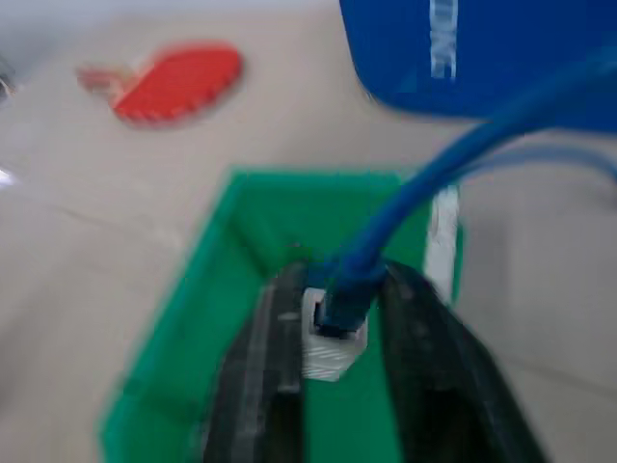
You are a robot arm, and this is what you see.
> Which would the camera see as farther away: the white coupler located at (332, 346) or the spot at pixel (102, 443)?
I'd go with the spot at pixel (102, 443).
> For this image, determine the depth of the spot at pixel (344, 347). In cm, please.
I'd estimate 10.0 cm.
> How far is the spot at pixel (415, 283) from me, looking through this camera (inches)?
Close to 3.1 in.
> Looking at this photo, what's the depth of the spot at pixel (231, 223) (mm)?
Its depth is about 205 mm.
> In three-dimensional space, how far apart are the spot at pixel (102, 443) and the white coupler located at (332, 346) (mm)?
Somewhere around 111 mm.
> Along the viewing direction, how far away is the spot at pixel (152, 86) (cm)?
Approximately 48.0 cm.
